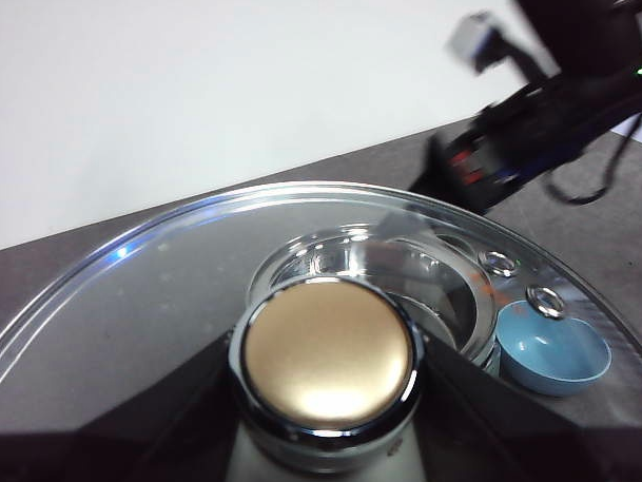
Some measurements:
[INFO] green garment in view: N.
[INFO] the surface at column 477, row 206 camera range: 36.2 centimeters.
[INFO] which farther the surface at column 0, row 105 vs the surface at column 350, row 160: The surface at column 350, row 160.
[INFO] lid (x, y): column 193, row 307
